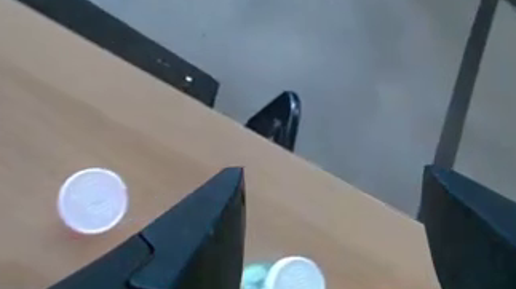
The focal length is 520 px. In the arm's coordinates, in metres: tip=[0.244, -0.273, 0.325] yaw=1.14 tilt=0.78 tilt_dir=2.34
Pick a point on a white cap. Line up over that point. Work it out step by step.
White cap: pixel (93, 192)
Where the gripper would land: (193, 248)
Error right in the image ≈ -0.052 m
Error up in the image ≈ 0.016 m
Image right, in the arm's axes = (cos(yaw), sin(yaw)) = (cos(1.14), sin(1.14)) = (0.418, 0.909)
Image up, in the arm's axes = (-sin(yaw), cos(yaw)) = (-0.909, 0.418)
Move = error right * image right + error up * image up = -0.052 * (0.418, 0.909) + 0.016 * (-0.909, 0.418) = (-0.036, -0.041) m
Goal = tip + move = (0.244, -0.273) + (-0.036, -0.041) = (0.208, -0.314) m
Distance to move = sqrt((-0.036)^2 + (-0.041)^2) = 0.055 m
Lined up before the move (within 0.02 m)? 0.055 >= 0.02, so no
